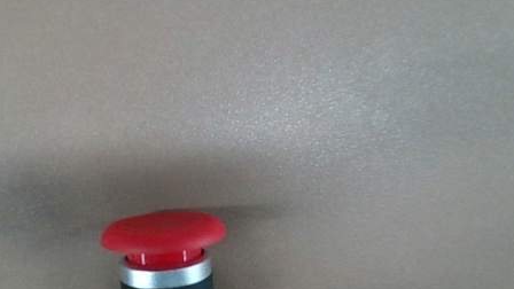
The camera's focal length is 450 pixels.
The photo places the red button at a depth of 140 millimeters.
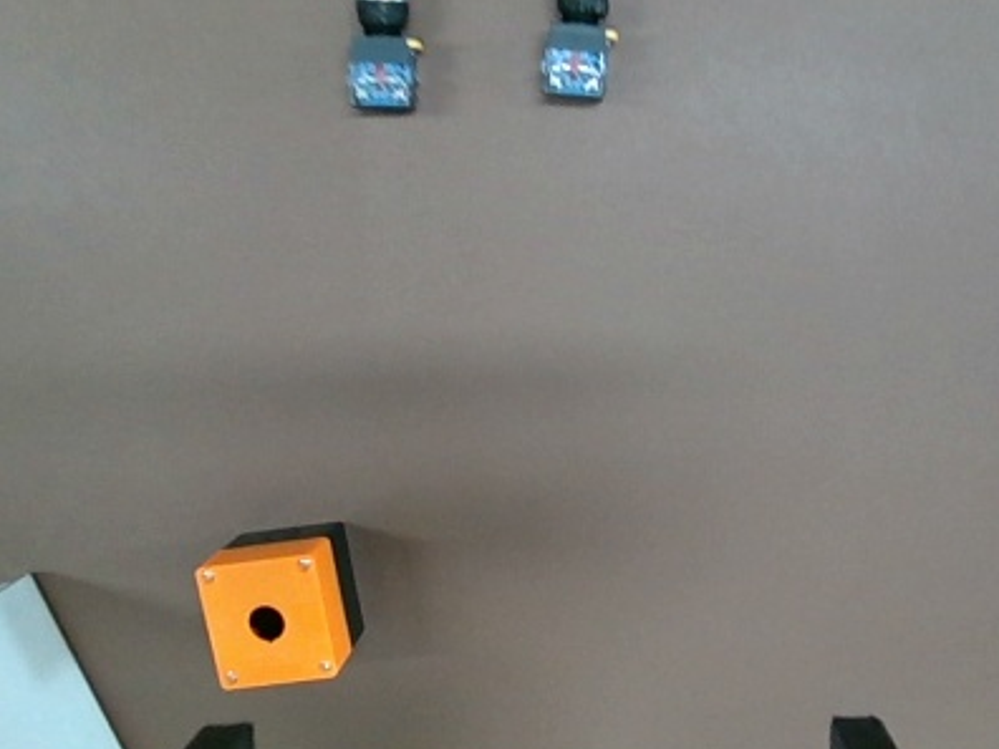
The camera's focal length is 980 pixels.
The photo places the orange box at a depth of 578 millimeters.
